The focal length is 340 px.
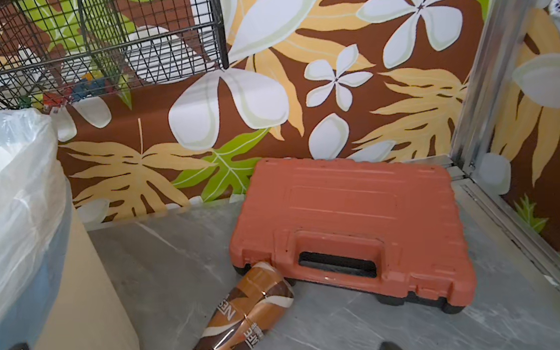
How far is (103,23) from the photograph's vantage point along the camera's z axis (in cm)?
38.3

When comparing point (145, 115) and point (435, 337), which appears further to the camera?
point (145, 115)

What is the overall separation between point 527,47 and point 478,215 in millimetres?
214

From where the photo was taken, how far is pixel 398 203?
478 mm

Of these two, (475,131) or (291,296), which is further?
(475,131)

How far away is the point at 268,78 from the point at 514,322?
15.12 inches

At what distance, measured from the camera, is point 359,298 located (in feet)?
1.47

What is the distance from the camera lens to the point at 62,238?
0.630 feet

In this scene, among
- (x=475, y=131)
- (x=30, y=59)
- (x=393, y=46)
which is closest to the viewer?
(x=30, y=59)

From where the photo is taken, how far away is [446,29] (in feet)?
1.71

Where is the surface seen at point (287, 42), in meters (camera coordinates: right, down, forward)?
(0.006, -0.169, 0.472)

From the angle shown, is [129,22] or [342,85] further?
[342,85]

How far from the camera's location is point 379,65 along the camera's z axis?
52.9cm

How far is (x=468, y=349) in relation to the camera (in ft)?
1.33

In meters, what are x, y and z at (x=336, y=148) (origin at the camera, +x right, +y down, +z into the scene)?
(0.086, -0.042, 0.602)

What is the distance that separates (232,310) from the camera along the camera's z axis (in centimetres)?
37.5

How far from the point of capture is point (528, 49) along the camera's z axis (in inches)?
20.54

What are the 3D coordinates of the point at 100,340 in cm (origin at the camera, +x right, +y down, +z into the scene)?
(-15.2, 13.3, 26.2)

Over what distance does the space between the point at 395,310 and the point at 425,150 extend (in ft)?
0.99

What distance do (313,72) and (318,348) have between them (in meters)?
0.34

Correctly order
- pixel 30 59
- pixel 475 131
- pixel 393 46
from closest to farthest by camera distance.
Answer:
pixel 30 59
pixel 393 46
pixel 475 131

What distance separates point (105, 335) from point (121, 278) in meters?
0.21
